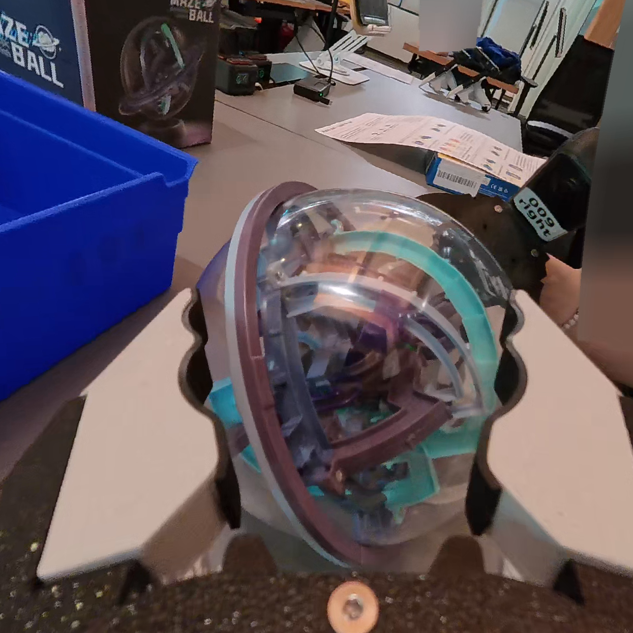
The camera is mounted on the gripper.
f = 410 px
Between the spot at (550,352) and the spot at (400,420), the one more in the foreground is the spot at (550,352).
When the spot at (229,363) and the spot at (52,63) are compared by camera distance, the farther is the spot at (52,63).
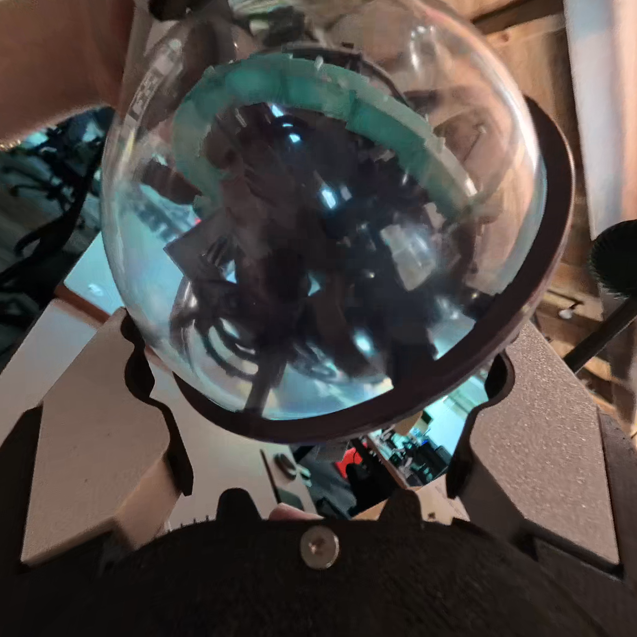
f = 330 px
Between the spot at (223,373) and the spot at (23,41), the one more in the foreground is the spot at (223,373).
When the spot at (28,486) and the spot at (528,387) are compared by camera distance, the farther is the spot at (528,387).
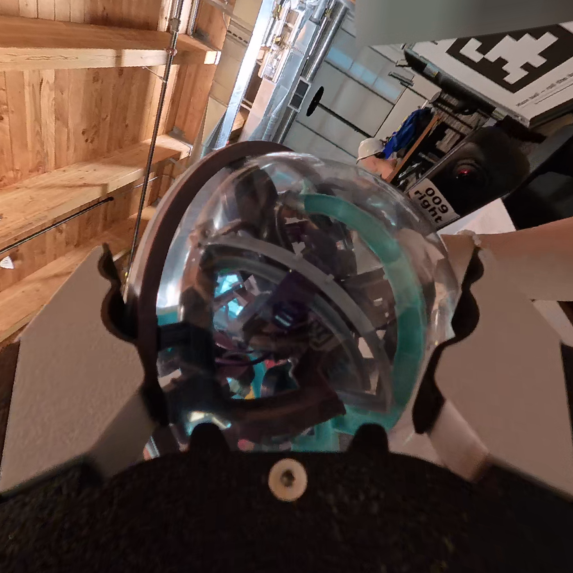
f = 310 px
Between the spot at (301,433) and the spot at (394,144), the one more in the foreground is the spot at (301,433).
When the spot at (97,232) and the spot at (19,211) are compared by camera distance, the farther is the spot at (97,232).
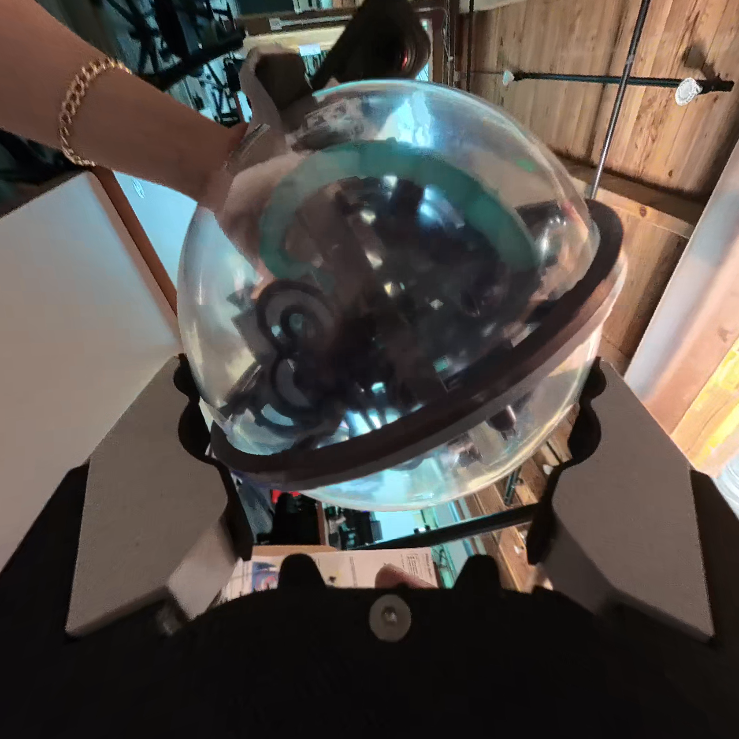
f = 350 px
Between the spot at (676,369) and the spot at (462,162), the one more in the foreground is the spot at (462,162).
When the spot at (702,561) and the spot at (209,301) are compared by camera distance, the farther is the spot at (209,301).
